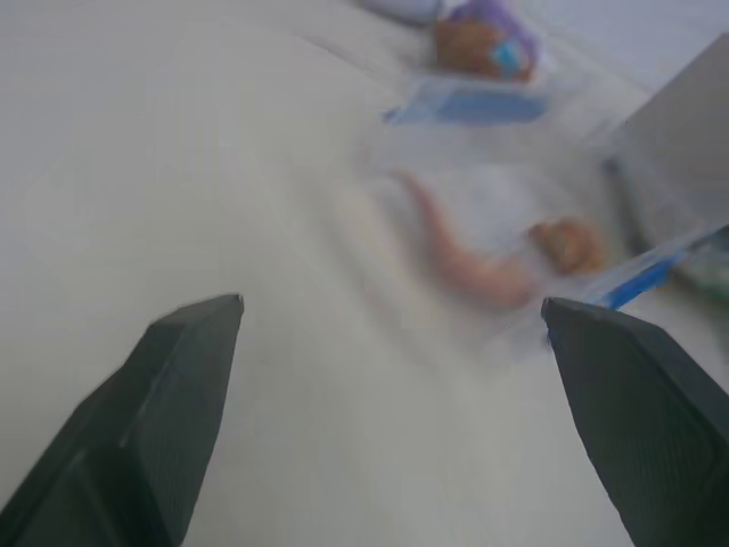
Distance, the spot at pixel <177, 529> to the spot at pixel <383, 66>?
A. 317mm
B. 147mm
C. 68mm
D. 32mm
A
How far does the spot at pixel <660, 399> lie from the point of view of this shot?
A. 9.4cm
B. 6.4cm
B
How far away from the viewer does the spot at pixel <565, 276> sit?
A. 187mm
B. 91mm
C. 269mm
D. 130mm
C
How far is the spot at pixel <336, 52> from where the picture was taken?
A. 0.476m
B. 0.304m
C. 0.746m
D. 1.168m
B
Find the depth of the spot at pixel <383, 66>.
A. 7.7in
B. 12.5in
B
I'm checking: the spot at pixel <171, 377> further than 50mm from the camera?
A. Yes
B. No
A
